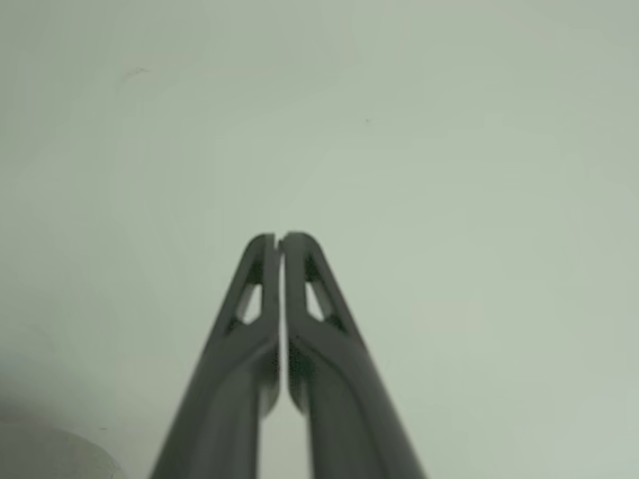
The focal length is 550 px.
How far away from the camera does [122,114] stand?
0.540m

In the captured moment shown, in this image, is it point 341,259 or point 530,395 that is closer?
point 341,259

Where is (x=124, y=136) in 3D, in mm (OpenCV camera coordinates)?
(-206, -108, 554)

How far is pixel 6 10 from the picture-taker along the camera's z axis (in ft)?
1.548

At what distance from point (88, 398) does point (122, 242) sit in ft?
0.960

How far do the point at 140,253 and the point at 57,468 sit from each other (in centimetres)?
27.4

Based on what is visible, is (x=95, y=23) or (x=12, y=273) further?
(x=12, y=273)

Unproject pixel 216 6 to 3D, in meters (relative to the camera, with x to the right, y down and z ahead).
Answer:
(-0.095, -0.217, 0.488)

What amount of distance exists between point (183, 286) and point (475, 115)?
1.281 feet

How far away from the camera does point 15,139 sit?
54.6cm

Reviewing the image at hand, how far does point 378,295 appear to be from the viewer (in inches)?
27.61

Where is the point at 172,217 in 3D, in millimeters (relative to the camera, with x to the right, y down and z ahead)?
(-169, -25, 615)

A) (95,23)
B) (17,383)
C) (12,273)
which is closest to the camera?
(95,23)

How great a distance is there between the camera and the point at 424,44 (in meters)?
0.528

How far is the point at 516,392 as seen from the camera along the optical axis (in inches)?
32.21

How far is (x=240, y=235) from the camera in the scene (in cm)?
63.3

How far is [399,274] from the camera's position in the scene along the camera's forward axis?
2.247 feet

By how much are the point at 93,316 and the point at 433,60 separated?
0.513 meters

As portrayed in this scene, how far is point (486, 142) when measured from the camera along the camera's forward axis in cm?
59.3

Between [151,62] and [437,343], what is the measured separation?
1.665 ft

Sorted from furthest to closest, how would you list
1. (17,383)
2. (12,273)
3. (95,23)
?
(17,383)
(12,273)
(95,23)

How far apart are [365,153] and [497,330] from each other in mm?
321

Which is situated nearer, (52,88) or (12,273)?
(52,88)
